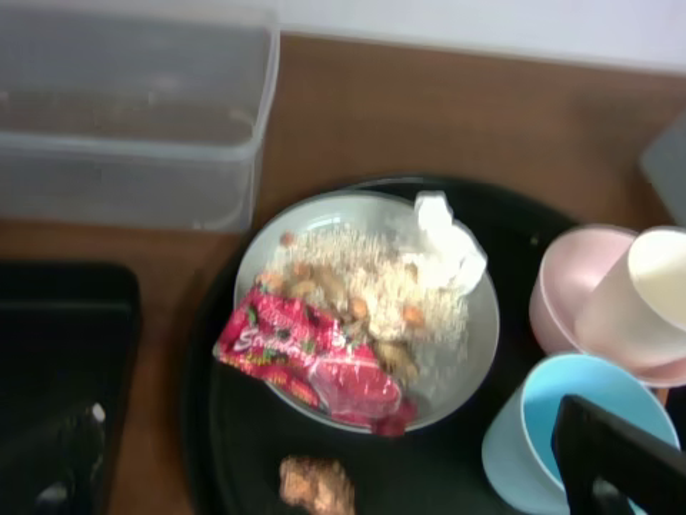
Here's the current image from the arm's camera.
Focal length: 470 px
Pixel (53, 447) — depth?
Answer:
0.077 metres
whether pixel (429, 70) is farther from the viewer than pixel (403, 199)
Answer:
yes
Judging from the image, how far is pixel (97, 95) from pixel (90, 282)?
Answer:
0.240 metres
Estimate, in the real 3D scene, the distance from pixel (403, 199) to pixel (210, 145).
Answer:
0.184 metres
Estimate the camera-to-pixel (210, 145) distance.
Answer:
0.426 metres
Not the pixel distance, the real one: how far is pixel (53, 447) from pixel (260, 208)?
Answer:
0.326 metres
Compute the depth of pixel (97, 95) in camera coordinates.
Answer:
0.448 metres
